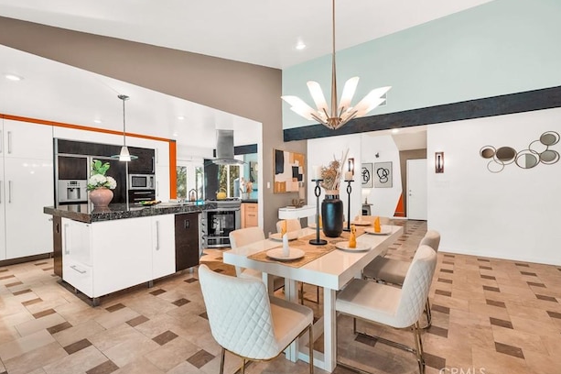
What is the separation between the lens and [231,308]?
3.90ft

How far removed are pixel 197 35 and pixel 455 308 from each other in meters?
4.10

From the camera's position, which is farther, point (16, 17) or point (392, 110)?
point (392, 110)

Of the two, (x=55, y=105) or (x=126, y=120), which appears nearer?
(x=55, y=105)

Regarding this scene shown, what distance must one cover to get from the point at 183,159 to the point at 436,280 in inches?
267

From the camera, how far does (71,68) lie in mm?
2499

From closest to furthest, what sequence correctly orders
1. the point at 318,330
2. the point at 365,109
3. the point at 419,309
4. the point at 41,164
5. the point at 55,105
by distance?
1. the point at 419,309
2. the point at 318,330
3. the point at 365,109
4. the point at 55,105
5. the point at 41,164

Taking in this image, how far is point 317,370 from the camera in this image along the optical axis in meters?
1.69

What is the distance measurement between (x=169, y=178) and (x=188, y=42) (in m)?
3.82

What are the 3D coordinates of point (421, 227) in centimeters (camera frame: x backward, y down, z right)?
(-710, 111, 381)

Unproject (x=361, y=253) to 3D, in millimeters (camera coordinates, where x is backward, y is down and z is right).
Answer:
(-1779, 452, 546)

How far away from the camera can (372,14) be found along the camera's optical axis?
3519mm

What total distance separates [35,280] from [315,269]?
156 inches

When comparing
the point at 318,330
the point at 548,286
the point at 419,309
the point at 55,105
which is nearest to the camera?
the point at 419,309

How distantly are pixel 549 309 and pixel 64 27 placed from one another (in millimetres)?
5276

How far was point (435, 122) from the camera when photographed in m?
4.19

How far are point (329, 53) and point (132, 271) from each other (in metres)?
4.65

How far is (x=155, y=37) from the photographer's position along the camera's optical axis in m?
2.95

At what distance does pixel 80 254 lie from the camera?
2.80 metres

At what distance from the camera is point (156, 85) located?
314 cm

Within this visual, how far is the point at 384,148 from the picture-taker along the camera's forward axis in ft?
29.2

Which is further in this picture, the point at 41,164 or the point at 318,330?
the point at 41,164

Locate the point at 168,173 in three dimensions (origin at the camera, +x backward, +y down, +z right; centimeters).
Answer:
(-634, -32, -274)
